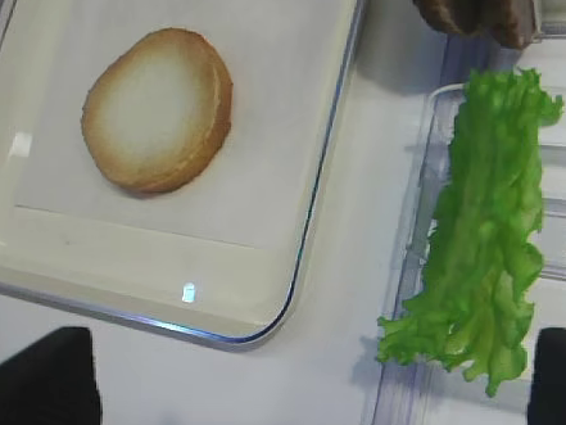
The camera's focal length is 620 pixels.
Input: For this image, determine the depth of the spot at (x=322, y=45). I need it in centimeters. Just the number.
Output: 34.5
Input: Compare the spot at (x=198, y=104) with the spot at (x=549, y=12): which one is closer to the camera?
Output: spot at (x=549, y=12)
Input: which of the spot at (x=461, y=87) and the spot at (x=111, y=105) does the camera see from farther away
Output: spot at (x=111, y=105)
Input: Looking at this photo, what's the depth of the spot at (x=172, y=12) in centimeters? Just the number.
Output: 40.0
Input: Quick one: depth of the spot at (x=122, y=328) in centimeters? Just the number.
Output: 35.9
Input: What is the direct line distance between the spot at (x=122, y=328) and the spot at (x=198, y=104) in centimeters? Just the number.
Output: 13.2
